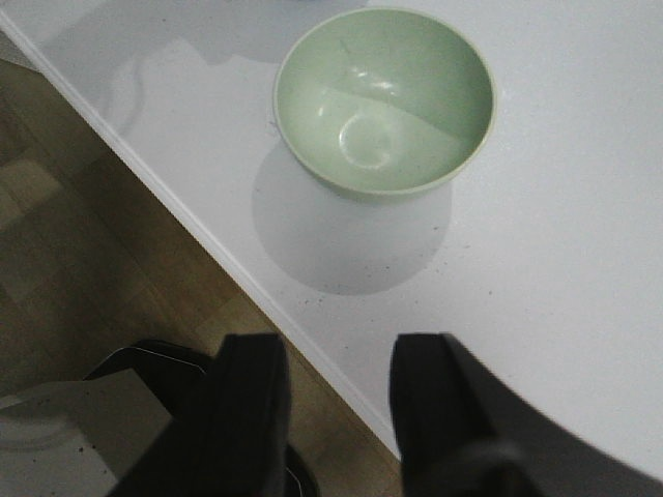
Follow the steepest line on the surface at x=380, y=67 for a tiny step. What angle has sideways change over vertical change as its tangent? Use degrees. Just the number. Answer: 46
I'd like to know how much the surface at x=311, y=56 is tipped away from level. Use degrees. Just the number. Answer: 69
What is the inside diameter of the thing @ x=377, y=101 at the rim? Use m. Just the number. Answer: 0.12
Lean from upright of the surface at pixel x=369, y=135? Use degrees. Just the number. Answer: 87
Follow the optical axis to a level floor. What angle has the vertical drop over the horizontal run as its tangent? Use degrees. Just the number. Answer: 70
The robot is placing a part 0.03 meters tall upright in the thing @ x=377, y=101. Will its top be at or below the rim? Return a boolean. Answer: True
